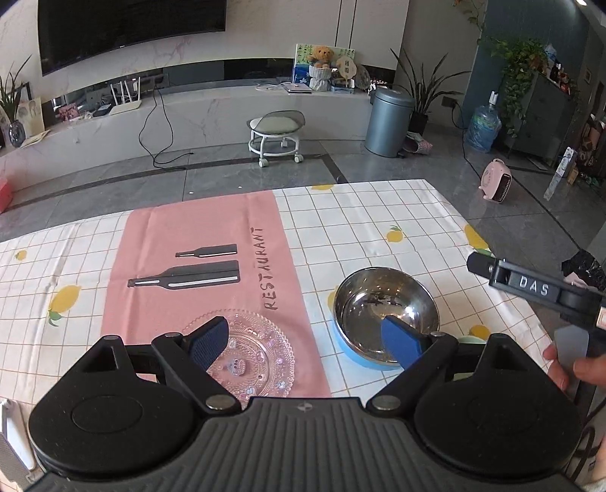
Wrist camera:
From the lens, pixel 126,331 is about 31.3 cm away.
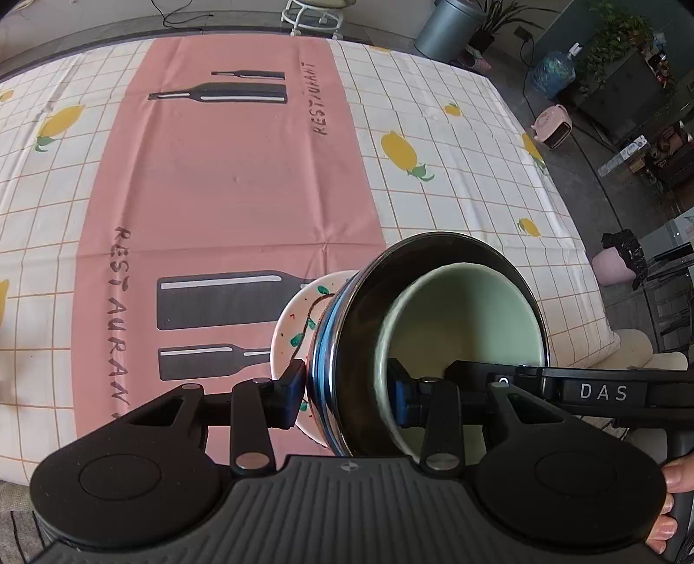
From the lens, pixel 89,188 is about 23.3 cm away.
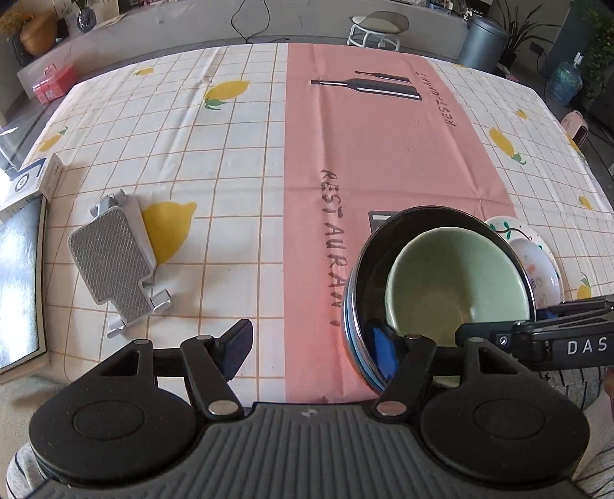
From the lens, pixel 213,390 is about 6.5 cm away.
